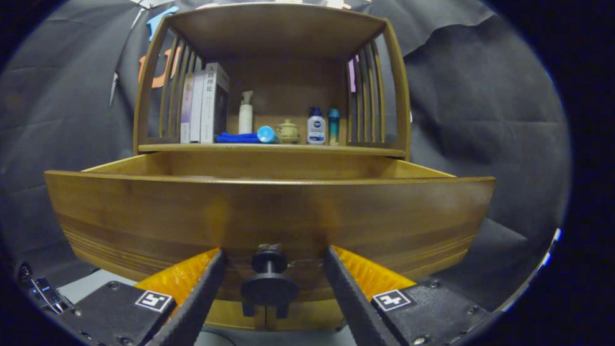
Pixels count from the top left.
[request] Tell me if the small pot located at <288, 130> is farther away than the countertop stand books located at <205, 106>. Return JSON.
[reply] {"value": true}
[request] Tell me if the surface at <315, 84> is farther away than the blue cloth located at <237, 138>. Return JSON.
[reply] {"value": true}
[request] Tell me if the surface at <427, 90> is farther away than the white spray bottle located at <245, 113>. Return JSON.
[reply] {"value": true}
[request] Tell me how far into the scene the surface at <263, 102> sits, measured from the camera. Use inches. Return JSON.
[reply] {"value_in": 24.7}
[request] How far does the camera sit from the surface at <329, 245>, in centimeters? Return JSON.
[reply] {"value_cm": 13.7}
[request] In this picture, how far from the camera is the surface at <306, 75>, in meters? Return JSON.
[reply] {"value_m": 0.632}
